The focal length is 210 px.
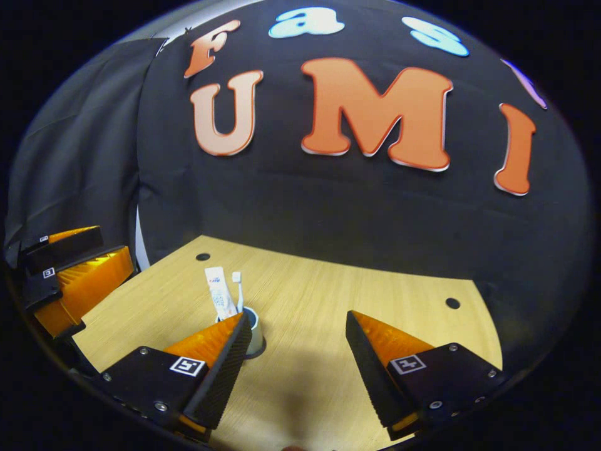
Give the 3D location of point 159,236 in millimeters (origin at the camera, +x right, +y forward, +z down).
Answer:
(-555, 649, 45)

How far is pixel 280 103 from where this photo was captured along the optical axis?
386 mm

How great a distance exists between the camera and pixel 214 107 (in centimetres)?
43.3

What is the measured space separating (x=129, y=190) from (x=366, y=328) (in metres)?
0.849

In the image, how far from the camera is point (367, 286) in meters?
0.510

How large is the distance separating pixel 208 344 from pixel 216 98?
0.611 m

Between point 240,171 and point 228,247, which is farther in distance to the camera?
point 228,247

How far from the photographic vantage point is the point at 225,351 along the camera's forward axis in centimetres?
8.3

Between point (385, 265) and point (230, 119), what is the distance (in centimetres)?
61.9

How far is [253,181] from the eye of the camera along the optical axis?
0.521 meters

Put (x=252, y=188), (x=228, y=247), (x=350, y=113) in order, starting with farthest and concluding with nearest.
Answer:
1. (x=228, y=247)
2. (x=252, y=188)
3. (x=350, y=113)

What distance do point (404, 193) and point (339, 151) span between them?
17.9 centimetres

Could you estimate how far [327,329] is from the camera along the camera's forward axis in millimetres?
381

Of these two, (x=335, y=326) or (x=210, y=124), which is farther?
(x=210, y=124)

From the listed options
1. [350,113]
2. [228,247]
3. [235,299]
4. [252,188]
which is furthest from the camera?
[228,247]

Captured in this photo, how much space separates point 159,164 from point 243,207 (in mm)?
377

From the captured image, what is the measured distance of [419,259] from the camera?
0.474 meters

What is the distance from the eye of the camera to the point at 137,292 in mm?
414

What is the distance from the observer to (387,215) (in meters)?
0.448

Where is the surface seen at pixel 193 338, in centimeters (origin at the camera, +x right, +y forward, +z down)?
(-6.4, 9.1, 7.7)

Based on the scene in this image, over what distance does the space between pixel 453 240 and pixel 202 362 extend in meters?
0.570

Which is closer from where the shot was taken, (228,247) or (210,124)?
(210,124)

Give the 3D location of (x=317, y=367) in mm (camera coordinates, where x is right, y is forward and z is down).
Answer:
(35, 288, 301)
